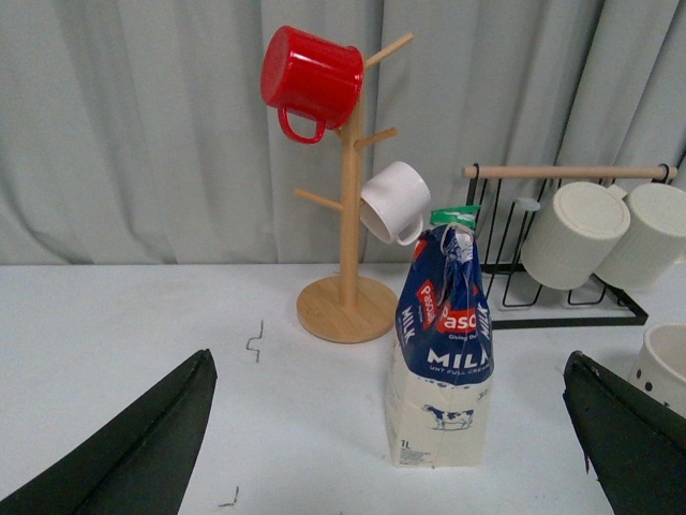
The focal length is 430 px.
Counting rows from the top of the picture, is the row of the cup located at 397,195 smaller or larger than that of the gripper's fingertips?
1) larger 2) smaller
2)
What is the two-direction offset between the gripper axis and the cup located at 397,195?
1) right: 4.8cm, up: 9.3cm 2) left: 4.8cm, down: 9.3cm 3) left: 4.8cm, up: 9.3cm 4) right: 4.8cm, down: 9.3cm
4)
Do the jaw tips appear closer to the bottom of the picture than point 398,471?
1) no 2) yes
1)
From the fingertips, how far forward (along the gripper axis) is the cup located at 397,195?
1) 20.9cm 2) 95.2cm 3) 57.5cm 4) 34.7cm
4)
